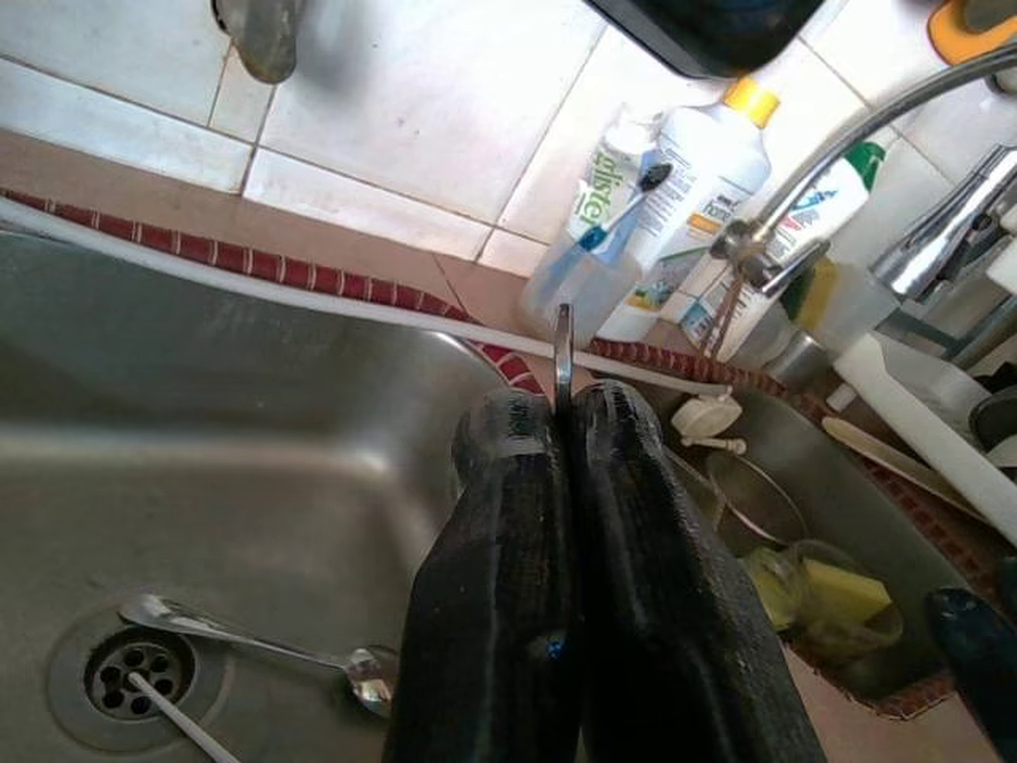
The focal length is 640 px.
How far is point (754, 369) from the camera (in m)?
0.698
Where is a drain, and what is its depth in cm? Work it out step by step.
Position in the image: (112, 684)
Edge pixels: (141, 627), (141, 720)
Apparent size = 720 - 627 = 93 px
Actual size: about 4.7 cm
Distance from the camera = focal length * actual size / apparent size = 640 * 4.7 / 93 = 32.3 cm
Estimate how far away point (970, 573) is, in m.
0.597
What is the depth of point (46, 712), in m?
0.294
